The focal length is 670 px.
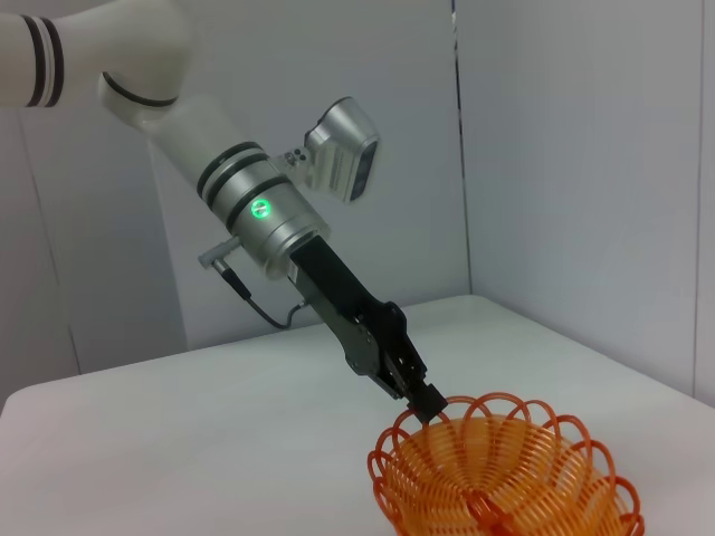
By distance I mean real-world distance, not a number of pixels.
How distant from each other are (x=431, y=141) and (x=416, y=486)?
1.810 ft

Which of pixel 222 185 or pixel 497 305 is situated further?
pixel 497 305

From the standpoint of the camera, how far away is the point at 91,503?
0.52m

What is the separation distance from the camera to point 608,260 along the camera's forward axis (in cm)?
66.8

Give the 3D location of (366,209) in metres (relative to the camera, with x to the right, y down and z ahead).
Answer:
(0.003, -0.080, 0.884)

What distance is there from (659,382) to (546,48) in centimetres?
34.7

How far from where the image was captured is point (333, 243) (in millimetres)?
881

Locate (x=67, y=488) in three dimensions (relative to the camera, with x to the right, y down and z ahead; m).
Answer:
(-0.238, 0.176, 0.548)

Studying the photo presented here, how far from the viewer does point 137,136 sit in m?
1.15

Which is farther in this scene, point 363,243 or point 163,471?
point 363,243

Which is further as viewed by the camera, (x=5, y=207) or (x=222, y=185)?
(x=5, y=207)

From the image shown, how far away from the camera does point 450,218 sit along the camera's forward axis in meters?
0.92

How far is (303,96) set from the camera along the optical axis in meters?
0.83

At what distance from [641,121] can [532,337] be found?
10.68 inches

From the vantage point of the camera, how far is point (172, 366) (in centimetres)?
78.9

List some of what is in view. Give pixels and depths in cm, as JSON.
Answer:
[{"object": "basket", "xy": [503, 475], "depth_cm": 43.9}]

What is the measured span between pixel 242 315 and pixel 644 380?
47.8 cm

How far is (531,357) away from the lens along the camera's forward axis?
70.7 centimetres
